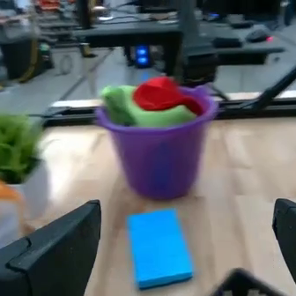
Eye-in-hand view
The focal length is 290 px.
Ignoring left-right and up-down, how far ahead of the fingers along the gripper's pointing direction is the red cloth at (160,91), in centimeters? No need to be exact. about 30 centimeters
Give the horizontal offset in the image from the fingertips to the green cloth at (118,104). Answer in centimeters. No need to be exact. 7 centimeters to the left
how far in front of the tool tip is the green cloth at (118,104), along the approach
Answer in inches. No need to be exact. about 12 inches
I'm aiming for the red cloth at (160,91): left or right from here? left
